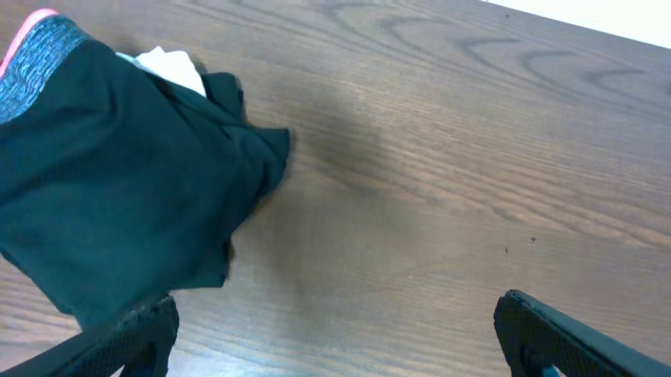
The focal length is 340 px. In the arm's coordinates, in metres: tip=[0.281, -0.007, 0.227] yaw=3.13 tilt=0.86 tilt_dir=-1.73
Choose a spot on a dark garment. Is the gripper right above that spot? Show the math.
Dark garment: pixel (141, 171)
Spot straight below the gripper: (290, 323)
Gap right in the image ≈ -0.119 m
Gap up in the image ≈ 0.100 m
Image right, in the arm's axes = (cos(yaw), sin(yaw)) = (cos(3.13), sin(3.13)) = (-1.000, 0.012)
Image up, in the arm's axes = (-sin(yaw), cos(yaw)) = (-0.012, -1.000)
Move = gap right × image right + gap up × image up = -0.119 × (-1.000, 0.012) + 0.100 × (-0.012, -1.000) = (0.118, -0.101) m
Target = tip + move = (0.281, -0.007) + (0.118, -0.101) = (0.399, -0.108) m
Distance to move = √(0.118² + (-0.101)²) = 0.155 m
Lined up (within 0.02 m)? 0.155 ≥ 0.02, so no
